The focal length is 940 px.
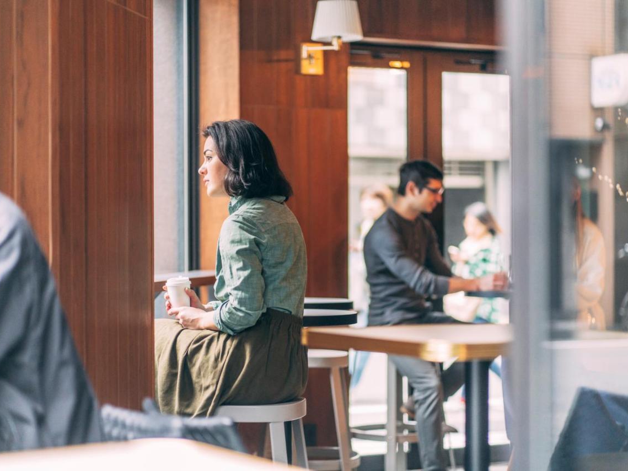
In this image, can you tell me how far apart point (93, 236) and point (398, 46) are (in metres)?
3.20

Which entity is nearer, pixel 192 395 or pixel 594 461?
pixel 594 461

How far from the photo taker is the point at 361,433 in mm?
4583

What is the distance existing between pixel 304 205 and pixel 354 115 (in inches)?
31.5

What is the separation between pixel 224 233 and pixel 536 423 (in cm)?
126

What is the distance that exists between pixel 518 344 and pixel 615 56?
1.96 feet

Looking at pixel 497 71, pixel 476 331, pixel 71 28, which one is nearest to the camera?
pixel 71 28

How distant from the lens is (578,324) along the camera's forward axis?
1810mm

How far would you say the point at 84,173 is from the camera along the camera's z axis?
255 cm

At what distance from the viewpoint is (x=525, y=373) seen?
71.4 inches

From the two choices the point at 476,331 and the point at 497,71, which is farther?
the point at 497,71

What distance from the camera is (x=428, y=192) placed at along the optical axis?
4.47 metres

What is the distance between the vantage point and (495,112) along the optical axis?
6335 millimetres

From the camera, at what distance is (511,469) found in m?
2.05

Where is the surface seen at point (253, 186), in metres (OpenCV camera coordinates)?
(-0.18, -0.15, 2.88)

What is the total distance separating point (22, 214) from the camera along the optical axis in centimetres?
169

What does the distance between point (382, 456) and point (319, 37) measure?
2.17 m

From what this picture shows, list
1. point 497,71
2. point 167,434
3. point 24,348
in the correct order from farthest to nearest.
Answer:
point 497,71, point 24,348, point 167,434

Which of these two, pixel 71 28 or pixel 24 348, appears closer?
pixel 24 348

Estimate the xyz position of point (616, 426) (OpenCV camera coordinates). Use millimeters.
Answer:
(607, 384, 1879)

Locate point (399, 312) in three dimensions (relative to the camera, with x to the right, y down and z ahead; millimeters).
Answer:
(408, 367, 4471)

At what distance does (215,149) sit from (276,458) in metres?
0.97

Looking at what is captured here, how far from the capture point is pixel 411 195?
4510 millimetres
